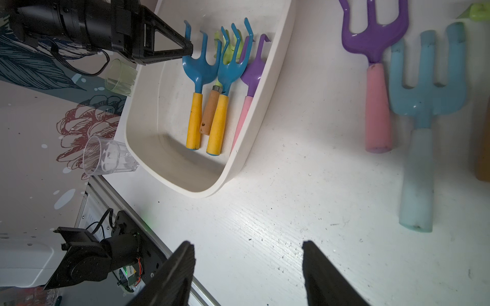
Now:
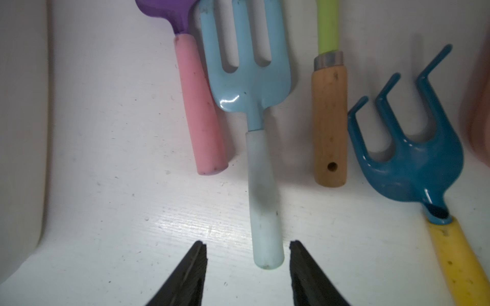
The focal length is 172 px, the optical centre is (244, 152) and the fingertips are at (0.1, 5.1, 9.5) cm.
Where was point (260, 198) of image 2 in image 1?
[417, 177]
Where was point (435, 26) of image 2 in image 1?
out of view
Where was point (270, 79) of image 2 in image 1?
[443, 96]
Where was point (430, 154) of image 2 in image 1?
out of view
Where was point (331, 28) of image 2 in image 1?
out of view
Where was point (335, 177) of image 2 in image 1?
out of view
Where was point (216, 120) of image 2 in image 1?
[388, 119]
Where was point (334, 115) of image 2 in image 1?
out of view
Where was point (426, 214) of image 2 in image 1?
out of view
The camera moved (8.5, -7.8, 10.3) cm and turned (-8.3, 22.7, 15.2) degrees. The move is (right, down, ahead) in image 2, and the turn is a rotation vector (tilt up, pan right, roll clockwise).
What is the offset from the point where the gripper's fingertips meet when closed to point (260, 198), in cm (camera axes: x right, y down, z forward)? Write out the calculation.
Same point in image 1: (417, 177)
Lens distortion: small
With the camera's turn undone = (417, 177) rotated by (8.3, -22.7, -15.2) degrees = (314, 121)
Disparity in y = 121 - 198 = -77 px
Pixels from centre = 121 - 152 = -31 px
Depth = (focal length × move down - pixels from centre × move ahead) / disparity = (172 × (-7.8) - (-31) × 10.3) / (-77) = (-1341.6 - (-319.3)) / (-77) = -1022.3 / (-77) = 13.3 cm
Right of the camera ≈ 1.3 cm
Down from the camera ≈ 3.3 cm
From the fingertips = (right, down, depth) - fingertips = (1.3, 3.3, 13.3) - (0.1, 5.1, 9.5) = (1.2, -1.8, 3.8) cm
Is that point where the fingertips would close? no
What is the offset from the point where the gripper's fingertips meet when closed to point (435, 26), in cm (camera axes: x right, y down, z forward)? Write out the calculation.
Same point in image 1: out of view, so can't triangulate
Depth by eye ≈ 12.8 cm
Right of the camera ≈ 14.3 cm
Down from the camera ≈ -8.7 cm
From the fingertips = (right, down, depth) - fingertips = (14.3, -8.7, 12.8) - (0.1, 5.1, 9.5) = (14.2, -13.8, 3.3) cm
Is that point where the fingertips would close? no
